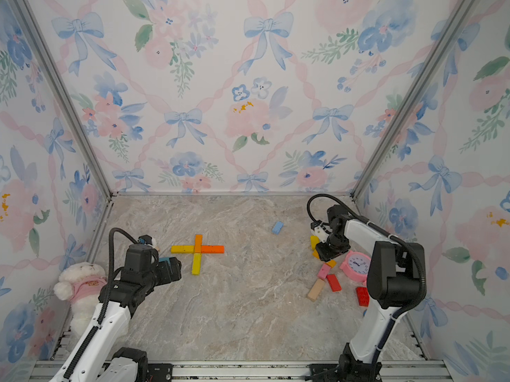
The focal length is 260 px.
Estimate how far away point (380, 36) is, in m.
0.777
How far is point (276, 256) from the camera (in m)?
1.019
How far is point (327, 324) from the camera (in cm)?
86.1
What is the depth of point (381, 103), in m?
0.927
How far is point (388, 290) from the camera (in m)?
0.531
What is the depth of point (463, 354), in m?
0.719
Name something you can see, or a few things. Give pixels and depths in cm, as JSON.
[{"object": "red-orange long block", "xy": [205, 248], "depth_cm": 102.3}, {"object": "amber orange long block", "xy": [199, 242], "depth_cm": 105.2}]
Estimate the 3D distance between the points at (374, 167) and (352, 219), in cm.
51.1
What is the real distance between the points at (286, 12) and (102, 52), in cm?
56.2
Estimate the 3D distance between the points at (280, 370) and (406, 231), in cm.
66.7
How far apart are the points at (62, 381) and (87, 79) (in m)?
0.872
